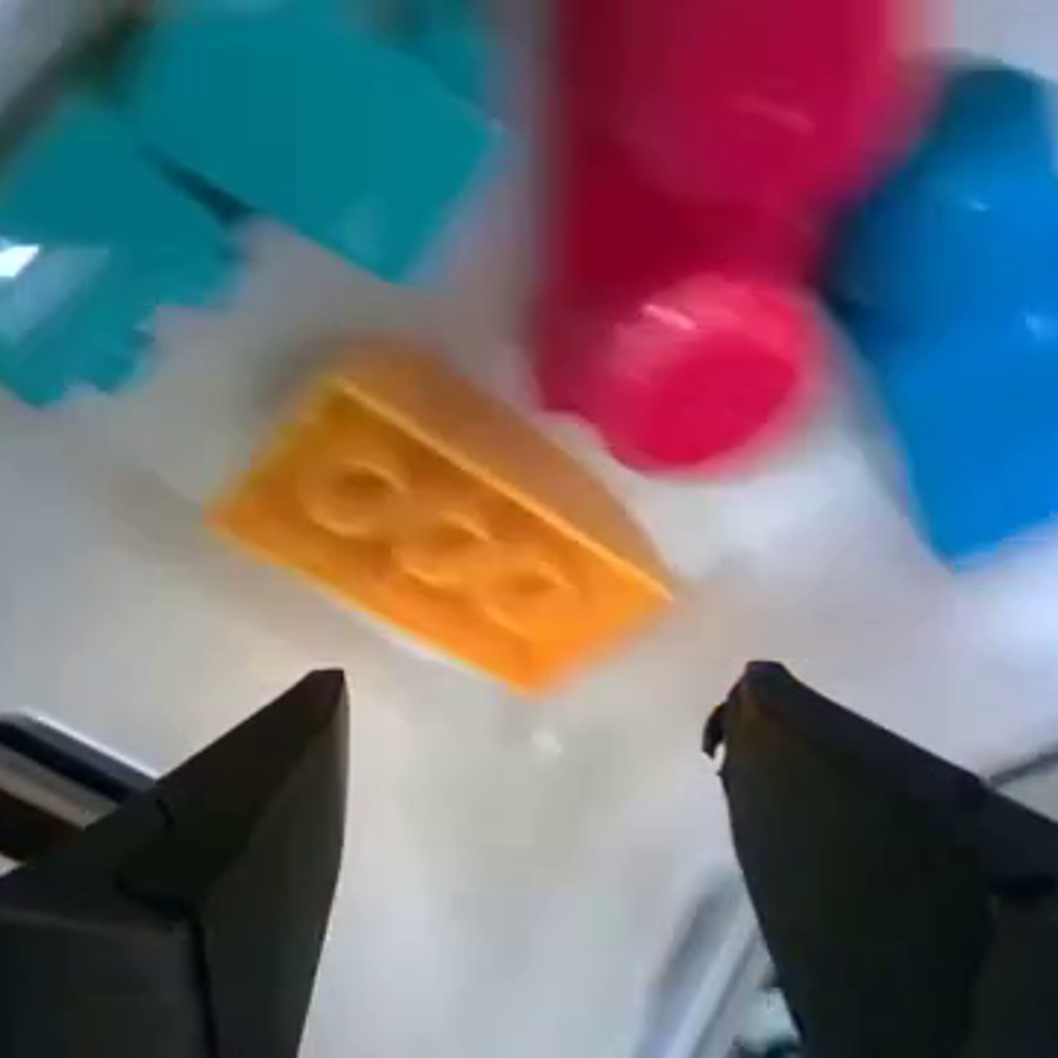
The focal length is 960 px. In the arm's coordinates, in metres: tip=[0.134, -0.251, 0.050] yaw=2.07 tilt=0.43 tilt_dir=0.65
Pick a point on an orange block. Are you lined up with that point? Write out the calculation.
Orange block: at (439, 545)
Where the gripper would land: (504, 517)
Error right in the picture: about -0.009 m
Error up in the picture: about -0.006 m
Picture right, in the arm's axes = (cos(yaw), sin(yaw)) = (cos(2.07), sin(2.07)) = (-0.479, 0.878)
Picture up, in the arm's axes = (-sin(yaw), cos(yaw)) = (-0.878, -0.479)
Move = error right * picture right + error up * picture up = -0.009 * (-0.479, 0.878) + (-0.006) * (-0.878, -0.479) = (0.010, -0.005) m
New position = tip + move = (0.134, -0.251) + (0.010, -0.005) = (0.144, -0.256) m
Distance to move = sqrt(0.010^2 + (-0.005)^2) = 0.011 m
Lined up (within 0.02 m)? 0.011 < 0.02, so yes
